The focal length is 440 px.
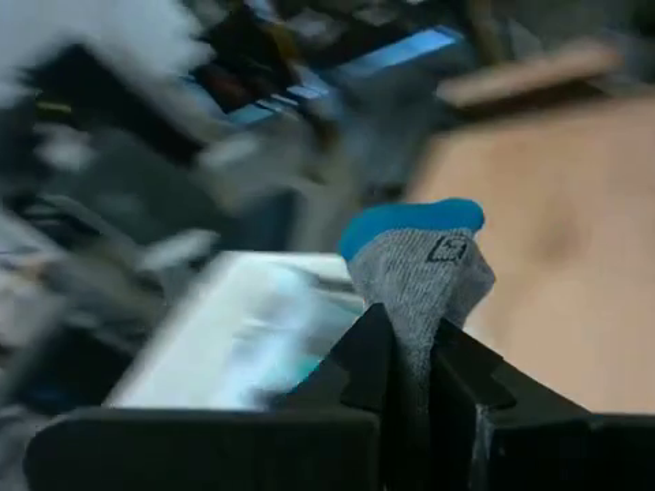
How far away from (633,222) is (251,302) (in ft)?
1.452

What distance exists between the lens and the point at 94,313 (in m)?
2.963

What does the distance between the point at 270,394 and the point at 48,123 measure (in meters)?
3.866

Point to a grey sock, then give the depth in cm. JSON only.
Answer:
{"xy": [422, 278], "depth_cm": 9.7}

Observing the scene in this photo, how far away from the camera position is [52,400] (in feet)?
8.624

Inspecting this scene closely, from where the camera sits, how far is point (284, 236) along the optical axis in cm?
176.6

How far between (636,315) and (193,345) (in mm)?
449

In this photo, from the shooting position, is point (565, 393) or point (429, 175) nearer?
point (565, 393)

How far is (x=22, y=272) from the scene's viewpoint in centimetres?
281.4

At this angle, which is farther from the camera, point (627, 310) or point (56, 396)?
point (56, 396)

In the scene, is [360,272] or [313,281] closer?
[360,272]

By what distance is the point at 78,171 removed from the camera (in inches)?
62.41

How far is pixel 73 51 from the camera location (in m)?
3.550

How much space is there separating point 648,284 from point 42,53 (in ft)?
13.751

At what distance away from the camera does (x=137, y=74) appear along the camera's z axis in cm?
385.6

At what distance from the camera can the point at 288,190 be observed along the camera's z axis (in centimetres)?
192.1

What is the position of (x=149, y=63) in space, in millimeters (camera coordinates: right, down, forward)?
(-1500, -1539, 3787)

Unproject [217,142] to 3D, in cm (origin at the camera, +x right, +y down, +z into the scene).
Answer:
(-98.7, -93.0, 403.7)
